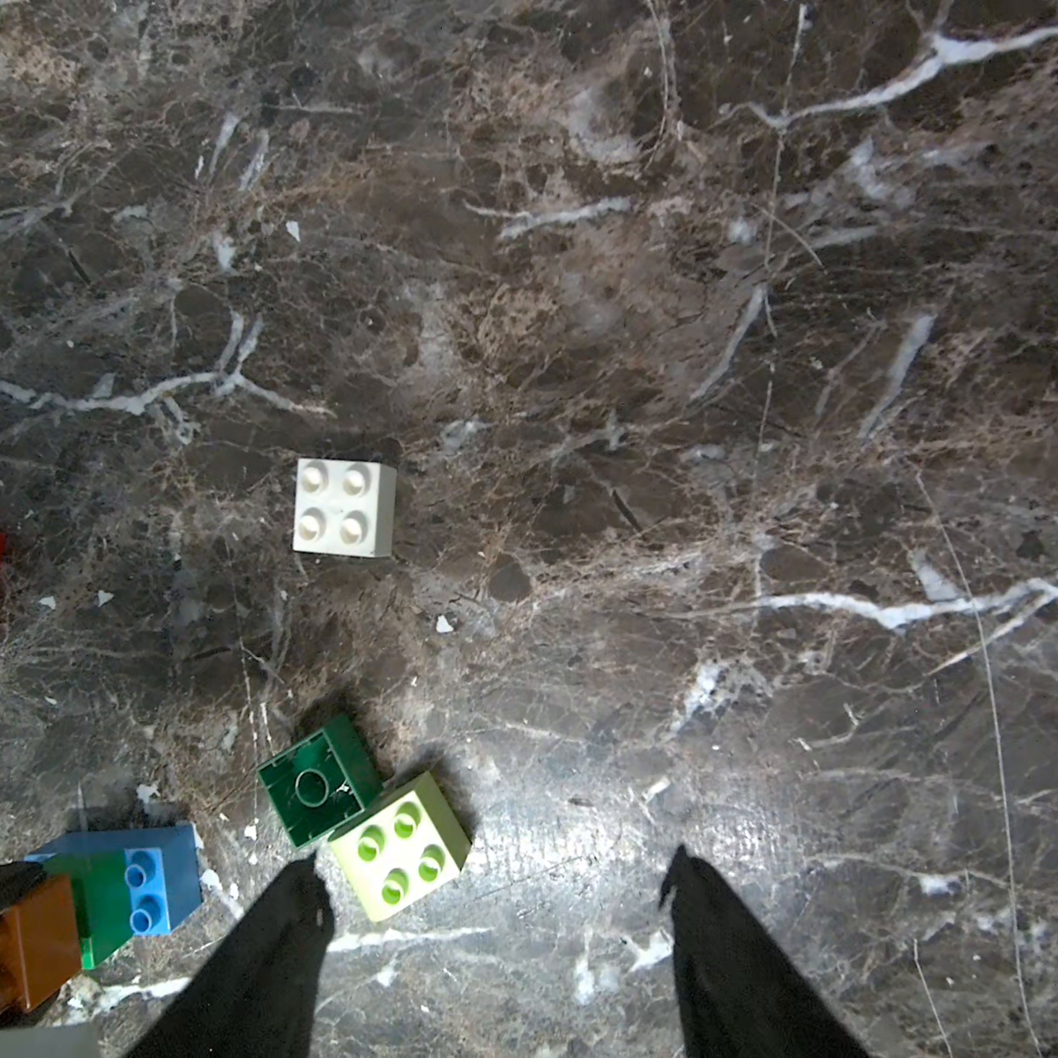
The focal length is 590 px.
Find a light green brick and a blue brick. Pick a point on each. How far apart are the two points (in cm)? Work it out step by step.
Light green brick: pixel (400, 850), depth ≈ 21.2 cm
Blue brick: pixel (165, 887), depth ≈ 23.1 cm
Difference in the image plane ≈ 9.8 cm
Depth difference = 23.1 - 21.2 = 1.9 cm
Distance = √(difference in the image plane² + depth difference²) = √(9.8² + 1.9²) = 10.0 cm
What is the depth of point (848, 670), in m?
0.204
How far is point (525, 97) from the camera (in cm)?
22.0
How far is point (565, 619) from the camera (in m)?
0.220
